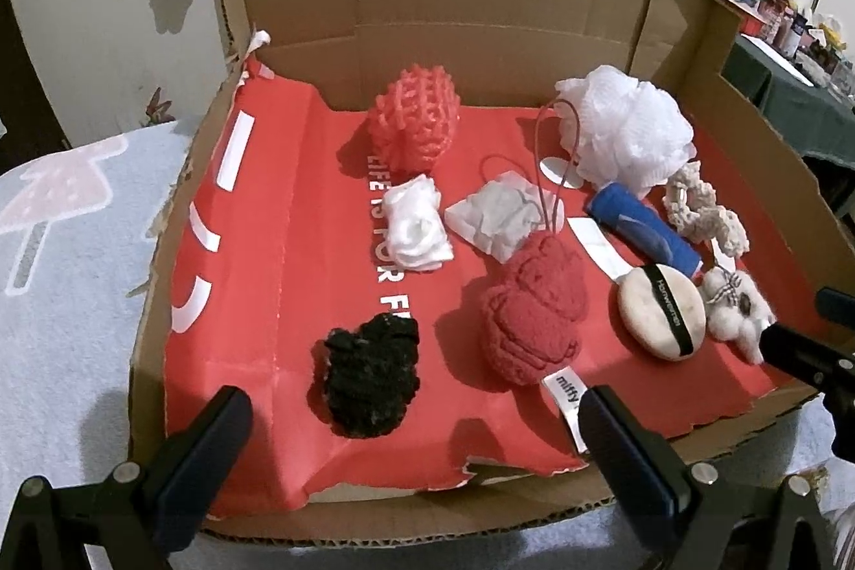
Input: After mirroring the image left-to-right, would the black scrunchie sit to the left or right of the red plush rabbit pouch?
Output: right
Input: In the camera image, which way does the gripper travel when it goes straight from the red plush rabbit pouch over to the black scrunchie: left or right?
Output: left
